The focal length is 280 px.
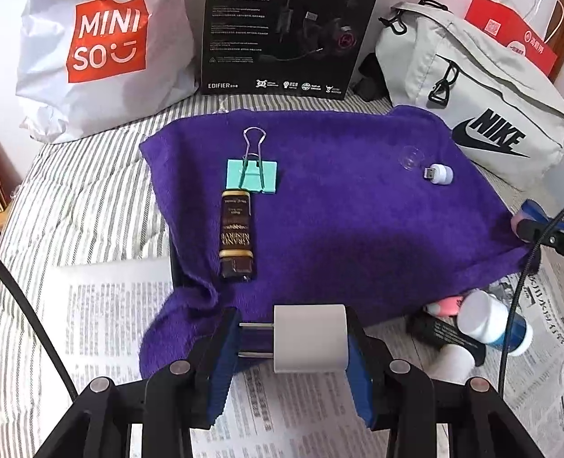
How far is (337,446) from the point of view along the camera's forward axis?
126mm

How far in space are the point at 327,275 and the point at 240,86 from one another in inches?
11.15

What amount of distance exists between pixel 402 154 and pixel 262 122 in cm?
17.0

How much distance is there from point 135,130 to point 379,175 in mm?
282

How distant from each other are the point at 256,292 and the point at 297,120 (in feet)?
0.584

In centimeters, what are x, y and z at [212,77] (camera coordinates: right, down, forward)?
(-9.2, -20.0, 31.9)

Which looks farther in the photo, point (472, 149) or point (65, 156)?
point (472, 149)

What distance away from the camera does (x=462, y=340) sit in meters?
0.167

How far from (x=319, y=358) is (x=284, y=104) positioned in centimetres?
32.9

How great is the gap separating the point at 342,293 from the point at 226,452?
0.131 m

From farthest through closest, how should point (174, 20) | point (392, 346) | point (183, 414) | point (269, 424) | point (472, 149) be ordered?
point (472, 149), point (174, 20), point (392, 346), point (269, 424), point (183, 414)

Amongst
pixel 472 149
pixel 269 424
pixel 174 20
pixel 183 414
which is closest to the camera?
pixel 183 414

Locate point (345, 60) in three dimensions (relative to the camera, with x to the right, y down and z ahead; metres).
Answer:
(0.086, -0.235, 0.327)

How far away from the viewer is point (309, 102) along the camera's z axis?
361mm

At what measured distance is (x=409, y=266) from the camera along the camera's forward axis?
0.687 feet

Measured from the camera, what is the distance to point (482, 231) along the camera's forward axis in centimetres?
25.2

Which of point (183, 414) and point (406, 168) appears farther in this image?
point (406, 168)

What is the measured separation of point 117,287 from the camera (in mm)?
168

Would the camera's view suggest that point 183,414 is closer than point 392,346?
Yes

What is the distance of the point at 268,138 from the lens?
0.869 feet

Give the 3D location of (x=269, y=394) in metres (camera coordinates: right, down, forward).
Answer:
(-0.008, 0.099, 0.145)

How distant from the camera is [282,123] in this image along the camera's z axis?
0.865 ft

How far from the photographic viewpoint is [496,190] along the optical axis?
32.3 cm
